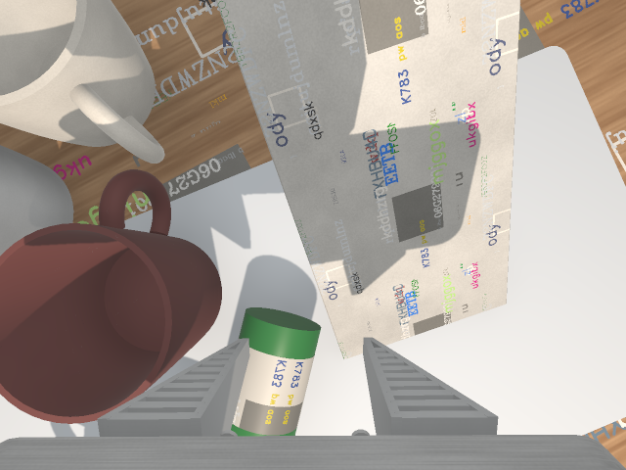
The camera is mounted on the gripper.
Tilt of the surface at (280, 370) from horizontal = 14 deg
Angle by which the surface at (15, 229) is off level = 88 deg
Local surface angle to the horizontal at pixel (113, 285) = 0 deg
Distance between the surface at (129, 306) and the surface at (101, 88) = 122 mm
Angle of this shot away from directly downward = 2 deg
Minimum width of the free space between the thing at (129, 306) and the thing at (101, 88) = 6 mm
